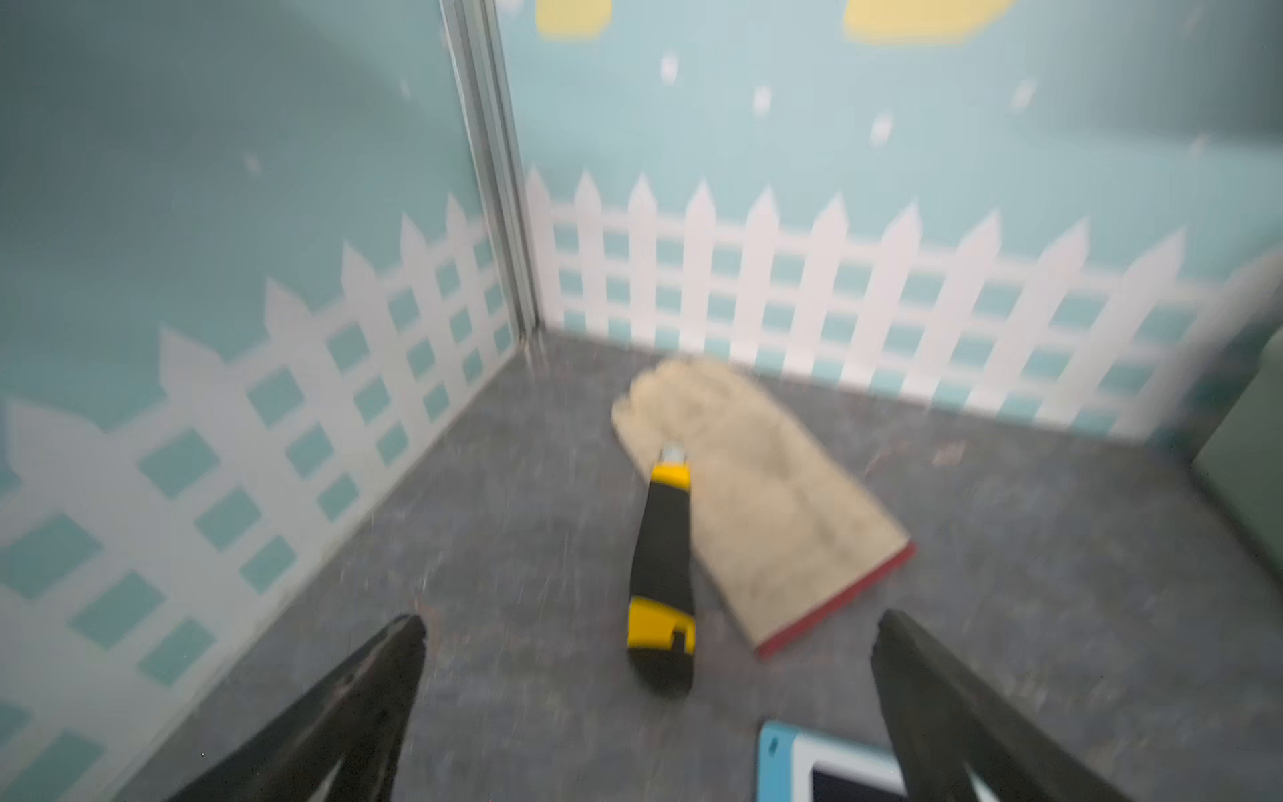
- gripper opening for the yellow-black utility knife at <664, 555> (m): 0.036
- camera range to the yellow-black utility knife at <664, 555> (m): 0.280
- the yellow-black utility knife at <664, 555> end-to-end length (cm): 15.2
